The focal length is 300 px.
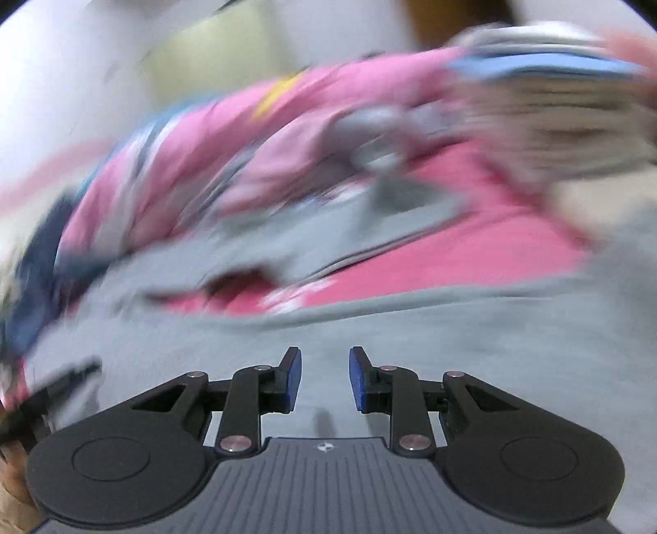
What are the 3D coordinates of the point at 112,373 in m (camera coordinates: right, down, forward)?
(-0.259, 0.114, 0.295)

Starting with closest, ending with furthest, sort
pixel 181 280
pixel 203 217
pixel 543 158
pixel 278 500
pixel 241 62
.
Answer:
pixel 278 500, pixel 543 158, pixel 181 280, pixel 203 217, pixel 241 62

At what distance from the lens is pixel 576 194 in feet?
0.763

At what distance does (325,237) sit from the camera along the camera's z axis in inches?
15.73

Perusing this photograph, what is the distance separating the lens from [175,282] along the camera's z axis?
1.391ft

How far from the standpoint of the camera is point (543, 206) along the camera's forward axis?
29.1 cm

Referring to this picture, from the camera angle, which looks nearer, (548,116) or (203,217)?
(548,116)

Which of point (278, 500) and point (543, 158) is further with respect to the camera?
point (543, 158)

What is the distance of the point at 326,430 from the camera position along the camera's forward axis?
0.175 metres

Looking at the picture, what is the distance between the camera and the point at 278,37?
182.6cm

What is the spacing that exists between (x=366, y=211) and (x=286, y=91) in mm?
395

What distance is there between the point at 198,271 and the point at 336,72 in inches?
20.65

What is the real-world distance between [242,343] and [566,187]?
0.378 meters

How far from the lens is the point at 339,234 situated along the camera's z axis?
39.2 centimetres

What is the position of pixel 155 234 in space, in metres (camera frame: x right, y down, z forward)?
(-0.406, -0.109, 0.649)

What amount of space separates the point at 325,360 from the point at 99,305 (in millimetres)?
529

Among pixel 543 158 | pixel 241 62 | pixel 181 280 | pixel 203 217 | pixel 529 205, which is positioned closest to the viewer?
pixel 543 158

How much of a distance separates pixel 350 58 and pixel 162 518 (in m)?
2.612

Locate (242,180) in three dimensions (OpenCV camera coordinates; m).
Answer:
(-0.168, -0.203, 0.589)

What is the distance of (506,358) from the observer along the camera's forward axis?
17.0 centimetres

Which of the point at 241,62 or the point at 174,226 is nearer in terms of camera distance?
the point at 174,226

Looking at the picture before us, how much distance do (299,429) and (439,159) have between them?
0.551 metres

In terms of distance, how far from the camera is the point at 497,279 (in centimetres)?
24.2
